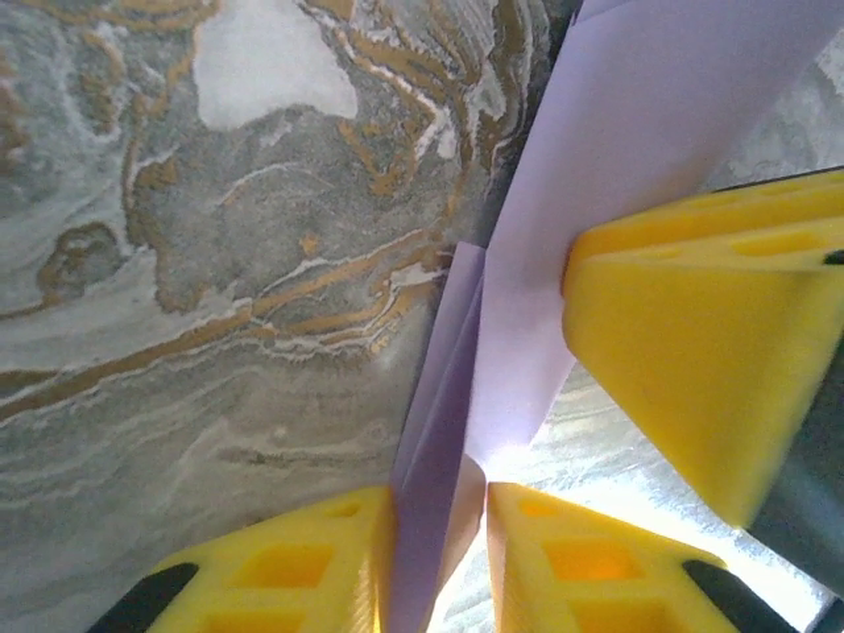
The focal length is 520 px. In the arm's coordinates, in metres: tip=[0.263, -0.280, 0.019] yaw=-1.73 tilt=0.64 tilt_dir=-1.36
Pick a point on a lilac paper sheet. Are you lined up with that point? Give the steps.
Lilac paper sheet: at (657, 82)
Where the gripper would land if lowered vertically: (422, 500)
Offset right in the picture ~ 0.057 m
Offset up in the picture ~ 0.078 m
Picture right, in the arm's axes = (cos(yaw), sin(yaw)) = (cos(-1.73), sin(-1.73)) = (-0.159, -0.987)
Picture up, in the arm's axes = (-sin(yaw), cos(yaw)) = (0.987, -0.159)
Move = offset right * picture right + offset up * picture up = 0.057 * (-0.159, -0.987) + 0.078 * (0.987, -0.159) = (0.068, -0.069) m
New position = tip + move = (0.263, -0.280) + (0.068, -0.069) = (0.331, -0.349) m
Distance to move = sqrt(0.068**2 + (-0.069)**2) = 0.097 m
Lined up (within 0.02 m)? 0.097 >= 0.02, so no
